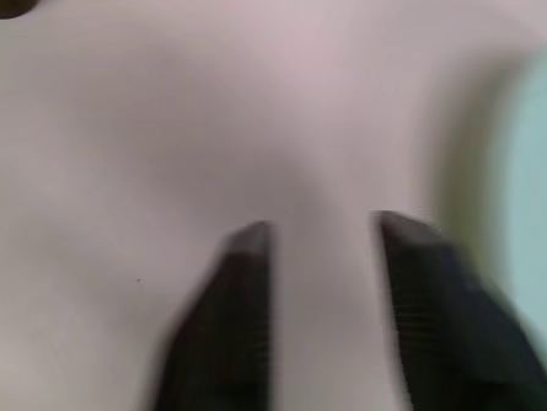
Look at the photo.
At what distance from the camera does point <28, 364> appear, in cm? It's roughly 11.7 centimeters from the lens.
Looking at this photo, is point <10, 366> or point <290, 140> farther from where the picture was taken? Point <290, 140> lies farther out.
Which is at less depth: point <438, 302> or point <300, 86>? Point <438, 302> is closer to the camera.
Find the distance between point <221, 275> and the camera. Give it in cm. Point <221, 275> sits about 7.7 centimeters away.
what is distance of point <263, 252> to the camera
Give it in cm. Close to 8.5 centimeters.
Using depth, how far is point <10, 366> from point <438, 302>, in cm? Roughly 10.1 centimeters.
